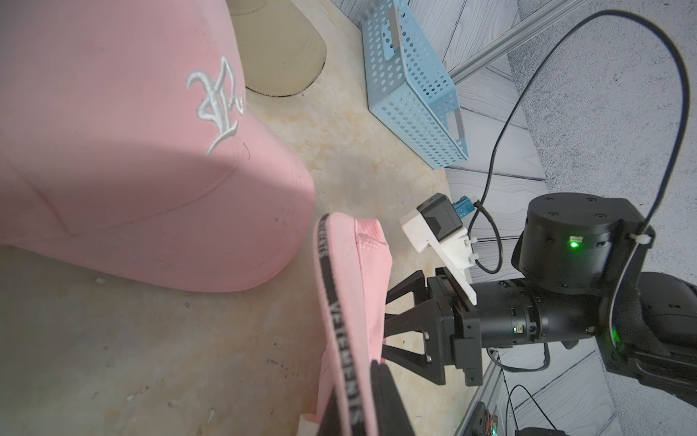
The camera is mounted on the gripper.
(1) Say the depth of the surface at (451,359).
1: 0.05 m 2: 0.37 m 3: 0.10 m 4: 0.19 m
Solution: 4
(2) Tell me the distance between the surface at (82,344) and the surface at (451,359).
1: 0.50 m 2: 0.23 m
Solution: 2
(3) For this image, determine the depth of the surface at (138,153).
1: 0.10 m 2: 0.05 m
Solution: 1
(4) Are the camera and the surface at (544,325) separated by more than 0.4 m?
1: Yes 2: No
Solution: 2
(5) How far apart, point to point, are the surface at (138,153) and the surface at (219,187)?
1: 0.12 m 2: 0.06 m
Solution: 2
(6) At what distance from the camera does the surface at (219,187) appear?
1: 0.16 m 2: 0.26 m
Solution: 1
